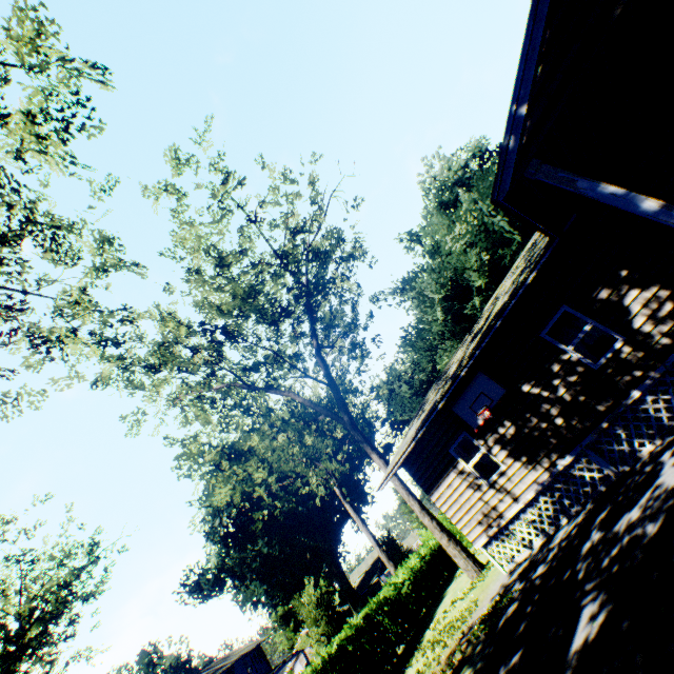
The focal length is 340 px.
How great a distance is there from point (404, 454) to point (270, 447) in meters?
10.9

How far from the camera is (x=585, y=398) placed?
9.09 metres

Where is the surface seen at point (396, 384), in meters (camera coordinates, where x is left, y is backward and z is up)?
(-10.12, -57.31, -8.15)

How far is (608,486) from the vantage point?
8.94 meters

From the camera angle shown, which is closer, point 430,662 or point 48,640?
point 430,662

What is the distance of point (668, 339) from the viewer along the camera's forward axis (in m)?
7.91

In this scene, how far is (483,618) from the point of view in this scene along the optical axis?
350 inches

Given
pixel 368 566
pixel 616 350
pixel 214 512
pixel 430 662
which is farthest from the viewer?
pixel 368 566

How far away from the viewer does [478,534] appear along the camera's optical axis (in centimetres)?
1141

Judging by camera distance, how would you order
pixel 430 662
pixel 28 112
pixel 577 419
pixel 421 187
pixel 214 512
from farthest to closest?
pixel 421 187, pixel 214 512, pixel 28 112, pixel 430 662, pixel 577 419

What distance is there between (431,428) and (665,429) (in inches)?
246

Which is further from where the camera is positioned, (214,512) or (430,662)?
(214,512)

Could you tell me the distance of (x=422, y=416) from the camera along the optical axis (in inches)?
497

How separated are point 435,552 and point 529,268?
960 inches

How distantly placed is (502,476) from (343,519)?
42165mm

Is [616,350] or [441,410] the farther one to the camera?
[441,410]

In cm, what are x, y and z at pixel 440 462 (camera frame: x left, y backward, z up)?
(-374, -1216, -454)

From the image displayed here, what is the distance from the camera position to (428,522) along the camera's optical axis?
15656 mm

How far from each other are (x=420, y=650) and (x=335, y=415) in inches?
404

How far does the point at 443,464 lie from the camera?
12.1 metres

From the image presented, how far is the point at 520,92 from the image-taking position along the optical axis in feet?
15.7

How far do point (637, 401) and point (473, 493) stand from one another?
5560 millimetres

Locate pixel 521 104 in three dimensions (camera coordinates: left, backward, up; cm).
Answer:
(-262, -478, 329)
